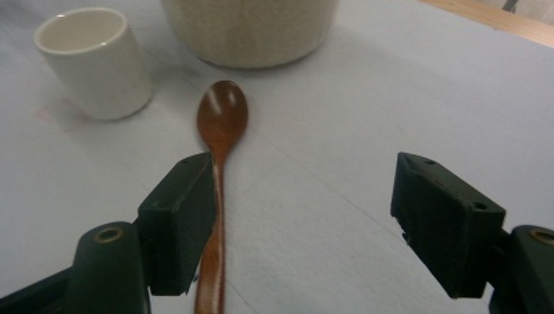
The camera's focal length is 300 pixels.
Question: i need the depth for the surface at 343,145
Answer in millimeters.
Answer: Around 238 mm.

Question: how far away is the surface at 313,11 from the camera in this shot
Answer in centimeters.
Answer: I'd estimate 24.8 cm.

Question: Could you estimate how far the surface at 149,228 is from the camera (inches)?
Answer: Roughly 2.7 in from the viewpoint.

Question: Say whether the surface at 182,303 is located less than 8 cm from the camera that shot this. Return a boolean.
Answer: false

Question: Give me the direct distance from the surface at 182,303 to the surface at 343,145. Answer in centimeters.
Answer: 15.6 cm or so.

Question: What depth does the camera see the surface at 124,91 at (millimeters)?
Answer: Around 235 mm.

